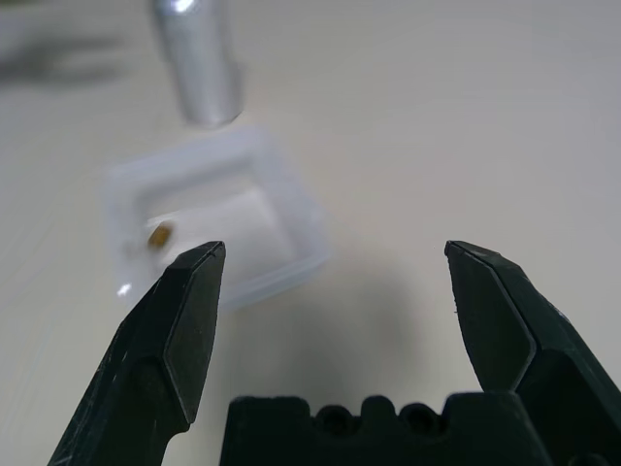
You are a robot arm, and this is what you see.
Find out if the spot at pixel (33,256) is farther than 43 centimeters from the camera no
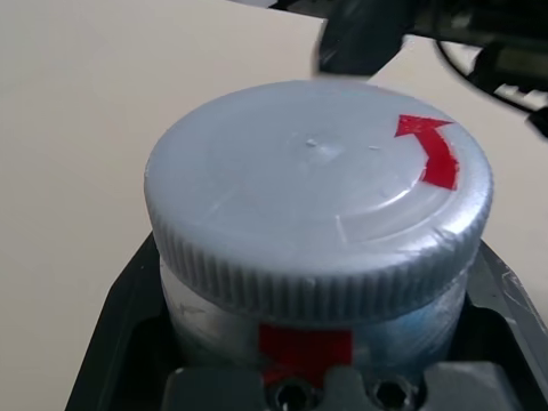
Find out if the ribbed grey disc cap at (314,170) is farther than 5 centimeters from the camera yes
